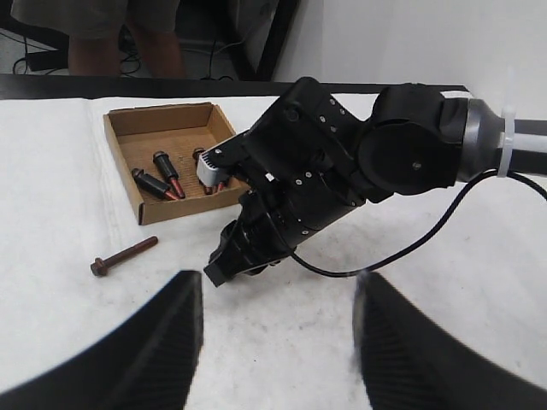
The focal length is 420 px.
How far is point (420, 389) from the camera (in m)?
0.072
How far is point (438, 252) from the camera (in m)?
0.589
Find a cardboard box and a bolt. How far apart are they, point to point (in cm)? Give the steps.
Cardboard box: pixel (175, 130), depth ≈ 60.0 cm
Bolt: pixel (99, 266), depth ≈ 42.0 cm
Difference in the image plane ≈ 16.3 cm
Depth difference = 60.0 - 42.0 = 18.0 cm
Total distance = √(difference in the image plane² + depth difference²) = √(16.3² + 18.0²) = 24.3 cm
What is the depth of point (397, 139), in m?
0.279
